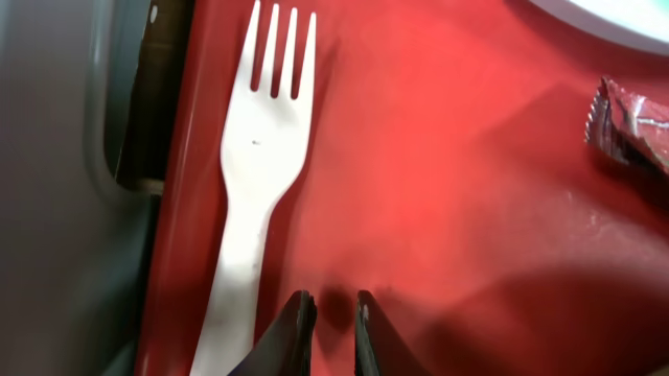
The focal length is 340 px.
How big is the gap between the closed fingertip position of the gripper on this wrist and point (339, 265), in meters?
0.013

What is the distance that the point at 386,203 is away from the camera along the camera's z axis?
0.336ft

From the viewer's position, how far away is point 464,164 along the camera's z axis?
0.100 meters

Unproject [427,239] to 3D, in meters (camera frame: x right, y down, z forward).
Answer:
(0.027, 0.015, 0.101)

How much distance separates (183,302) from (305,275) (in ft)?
0.118

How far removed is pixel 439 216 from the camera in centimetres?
10.1

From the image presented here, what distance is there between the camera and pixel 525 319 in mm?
98

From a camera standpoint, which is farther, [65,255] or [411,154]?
[411,154]

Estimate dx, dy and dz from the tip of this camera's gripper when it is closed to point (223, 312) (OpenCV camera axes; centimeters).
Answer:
(-3.2, 0.3, 0.4)

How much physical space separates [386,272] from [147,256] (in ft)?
0.236

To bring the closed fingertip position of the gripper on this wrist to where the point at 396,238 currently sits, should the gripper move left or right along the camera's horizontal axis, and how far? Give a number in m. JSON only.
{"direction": "right", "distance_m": 0.019}

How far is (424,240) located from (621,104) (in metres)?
0.063

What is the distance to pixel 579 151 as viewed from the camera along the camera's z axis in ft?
0.316

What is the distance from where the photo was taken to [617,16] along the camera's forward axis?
88 mm

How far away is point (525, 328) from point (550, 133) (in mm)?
57

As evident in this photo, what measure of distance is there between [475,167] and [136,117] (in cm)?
10.7

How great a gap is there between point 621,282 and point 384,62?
0.305 feet

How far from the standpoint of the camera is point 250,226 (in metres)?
0.100

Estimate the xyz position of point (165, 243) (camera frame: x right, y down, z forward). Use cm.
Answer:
(-4.7, 1.5, 9.2)

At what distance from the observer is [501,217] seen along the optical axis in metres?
0.099

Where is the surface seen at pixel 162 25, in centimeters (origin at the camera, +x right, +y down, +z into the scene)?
(-5.6, -5.3, 10.8)

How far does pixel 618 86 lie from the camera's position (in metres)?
0.093
